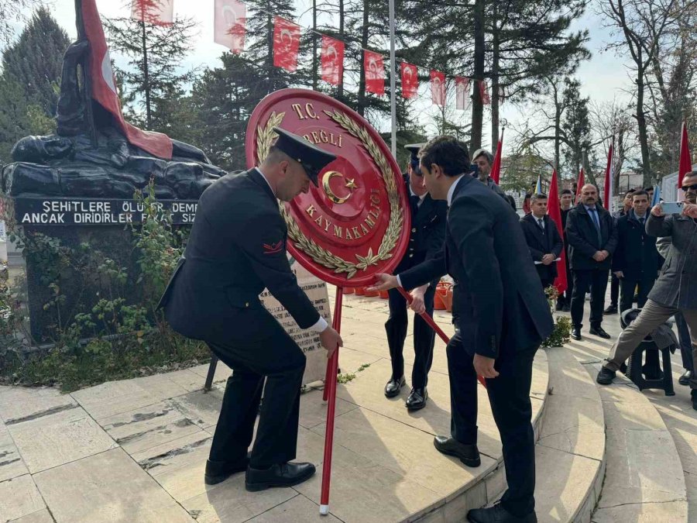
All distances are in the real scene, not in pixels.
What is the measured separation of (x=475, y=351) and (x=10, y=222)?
5.03 m

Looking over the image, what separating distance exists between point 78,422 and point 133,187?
328 centimetres

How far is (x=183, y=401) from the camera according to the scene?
11.5 ft

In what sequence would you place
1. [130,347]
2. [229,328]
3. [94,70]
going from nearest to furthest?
1. [229,328]
2. [130,347]
3. [94,70]

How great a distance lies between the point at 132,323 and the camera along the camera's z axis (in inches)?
186

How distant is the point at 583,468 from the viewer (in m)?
2.70

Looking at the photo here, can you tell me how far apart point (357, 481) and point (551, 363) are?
3.08m

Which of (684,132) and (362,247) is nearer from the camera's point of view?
(362,247)

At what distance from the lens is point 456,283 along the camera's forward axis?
8.07ft

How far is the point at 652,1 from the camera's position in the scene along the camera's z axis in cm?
1644

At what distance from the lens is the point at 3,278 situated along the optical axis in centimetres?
484

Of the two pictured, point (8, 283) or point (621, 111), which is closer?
point (8, 283)

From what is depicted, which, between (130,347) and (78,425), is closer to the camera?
(78,425)

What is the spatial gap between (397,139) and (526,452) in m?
19.9

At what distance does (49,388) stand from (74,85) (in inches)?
160

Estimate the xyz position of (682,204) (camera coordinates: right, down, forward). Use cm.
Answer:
(288, -49, 382)

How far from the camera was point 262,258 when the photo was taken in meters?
1.92

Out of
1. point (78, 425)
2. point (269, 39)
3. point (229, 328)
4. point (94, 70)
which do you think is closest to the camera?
point (229, 328)

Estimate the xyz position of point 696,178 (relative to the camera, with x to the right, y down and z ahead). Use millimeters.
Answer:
(2889, -688, 3680)

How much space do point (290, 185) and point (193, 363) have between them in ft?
10.2

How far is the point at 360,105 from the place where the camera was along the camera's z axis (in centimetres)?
1984

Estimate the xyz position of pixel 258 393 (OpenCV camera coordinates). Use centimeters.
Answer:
(-48, 71, 238)

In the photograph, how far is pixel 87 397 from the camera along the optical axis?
3.65m
